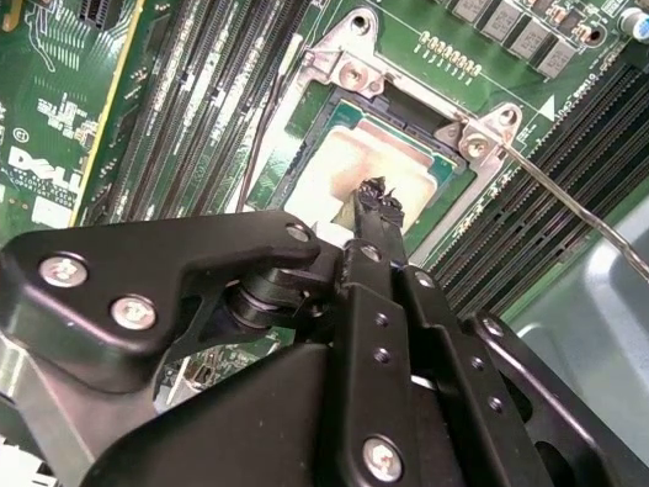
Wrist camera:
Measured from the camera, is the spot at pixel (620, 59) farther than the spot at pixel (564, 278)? no
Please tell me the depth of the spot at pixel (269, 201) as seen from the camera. 17.6 cm
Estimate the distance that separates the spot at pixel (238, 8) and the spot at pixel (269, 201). 6.4 cm
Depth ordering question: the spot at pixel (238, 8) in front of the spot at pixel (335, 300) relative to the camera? no
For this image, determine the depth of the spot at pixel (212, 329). 10.6 cm
